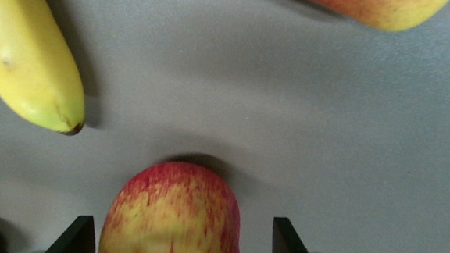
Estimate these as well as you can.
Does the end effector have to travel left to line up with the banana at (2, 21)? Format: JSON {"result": true}
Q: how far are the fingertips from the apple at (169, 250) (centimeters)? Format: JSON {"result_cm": 4.7}
